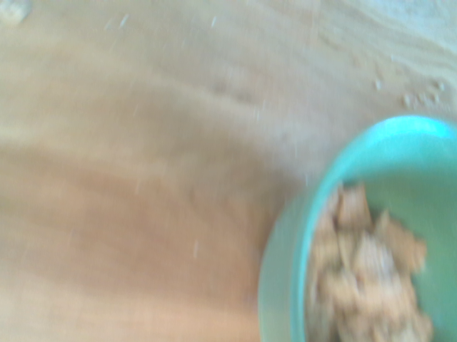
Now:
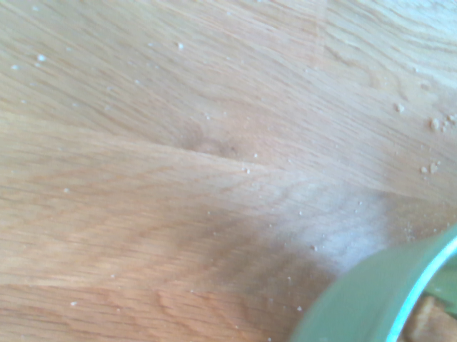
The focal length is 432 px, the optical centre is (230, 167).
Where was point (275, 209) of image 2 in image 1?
[277, 145]
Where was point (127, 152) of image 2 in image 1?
[174, 91]
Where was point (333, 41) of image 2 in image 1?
[325, 31]
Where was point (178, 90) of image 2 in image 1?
[210, 53]
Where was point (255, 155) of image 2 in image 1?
[263, 105]
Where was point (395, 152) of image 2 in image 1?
[372, 117]
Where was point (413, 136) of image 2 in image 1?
[387, 107]
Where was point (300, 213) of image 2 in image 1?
[296, 151]
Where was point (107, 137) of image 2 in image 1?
[162, 79]
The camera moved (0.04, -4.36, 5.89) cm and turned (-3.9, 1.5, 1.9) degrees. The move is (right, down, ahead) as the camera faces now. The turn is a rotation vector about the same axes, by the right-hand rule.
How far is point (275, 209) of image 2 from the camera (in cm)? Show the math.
Match in image 1: (277, 145)
Lens distortion: small
With the camera's turn undone = (277, 145) rotated by (3.9, -1.5, -1.9) degrees = (265, 114)
Disparity in y = 114 - 209 = -95 px
Pixels from centre = 114 - 167 = -53 px
Depth = (focal length * move down - pixels from centre * move ahead) / disparity = (432 * (-4.36) - (-53) * 5.89) / (-95) = (-1883.52 - (-312.17)) / (-95) = -1571.35 / (-95) = 16.5 cm
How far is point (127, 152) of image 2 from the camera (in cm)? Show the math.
Match in image 1: (174, 91)
Lens distortion: small
With the camera's turn undone = (174, 91) rotated by (3.9, -1.5, -1.9) degrees = (159, 62)
Disparity in y = 62 - 152 = -90 px
Pixels from centre = 62 - 167 = -105 px
Depth = (focal length * move down - pixels from centre * move ahead) / disparity = (432 * (-4.36) - (-105) * 5.89) / (-90) = (-1883.52 - (-618.45)) / (-90) = -1265.07 / (-90) = 14.1 cm
